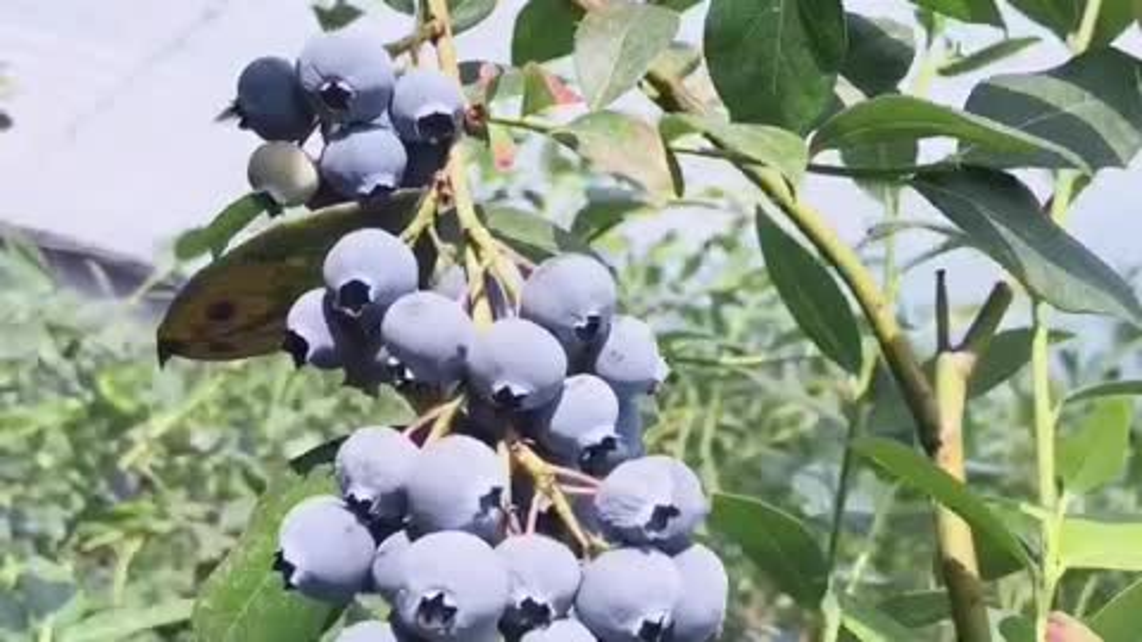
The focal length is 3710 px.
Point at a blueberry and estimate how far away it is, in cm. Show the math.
Position in the image: (650, 502)
Opposite edges: (595, 500), (707, 505)
Size in the image = sqrt((707 - 595)**2 + (505 - 500)**2) = 112 px
Real size ~ 1.6 cm
Depth = focal length * real size / size in the image = 3710 * 1.6 / 112 = 53.0 cm
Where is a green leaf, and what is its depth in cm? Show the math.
Position in the image: (933, 127)
Opposite edges: (829, 120), (1081, 160)
Size in the image = sqrt((1081 - 829)**2 + (160 - 120)**2) = 255 px
Real size ~ 4.4 cm
Depth = focal length * real size / size in the image = 3710 * 4.4 / 255 = 64.0 cm
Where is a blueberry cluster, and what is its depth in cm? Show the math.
Position in the image: (348, 120)
Opposite edges: (227, 112), (462, 120)
Size in the image = sqrt((462 - 227)**2 + (120 - 112)**2) = 235 px
Real size ~ 3.6 cm
Depth = focal length * real size / size in the image = 3710 * 3.6 / 235 = 56.8 cm
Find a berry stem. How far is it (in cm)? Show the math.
Position in the image: (553, 493)
Opposite edges: (517, 441), (593, 550)
Size in the image = sqrt((593 - 517)**2 + (550 - 441)**2) = 133 px
Real size ~ 2.0 cm
Depth = focal length * real size / size in the image = 3710 * 2.0 / 133 = 55.8 cm
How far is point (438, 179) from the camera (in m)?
0.567
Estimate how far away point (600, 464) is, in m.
0.555
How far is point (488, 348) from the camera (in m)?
0.541
